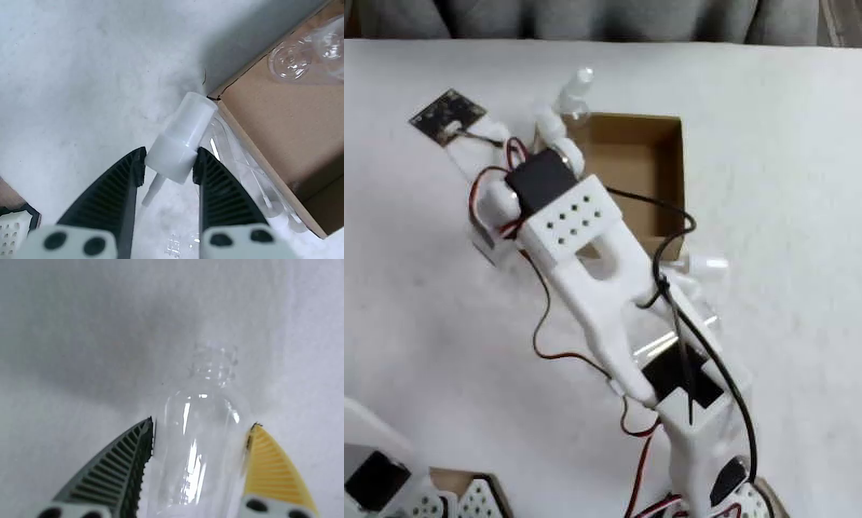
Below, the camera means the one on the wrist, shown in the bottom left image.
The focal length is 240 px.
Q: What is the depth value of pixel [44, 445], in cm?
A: Around 13.4 centimetres.
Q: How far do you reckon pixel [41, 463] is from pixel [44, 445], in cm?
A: About 1.2 centimetres.
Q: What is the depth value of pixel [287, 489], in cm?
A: It's about 8.4 centimetres away.
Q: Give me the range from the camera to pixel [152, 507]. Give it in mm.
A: Approximately 145 millimetres.
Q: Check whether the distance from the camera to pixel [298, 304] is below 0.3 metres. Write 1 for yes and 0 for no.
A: 1
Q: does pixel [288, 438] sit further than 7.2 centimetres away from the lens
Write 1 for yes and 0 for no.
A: 1
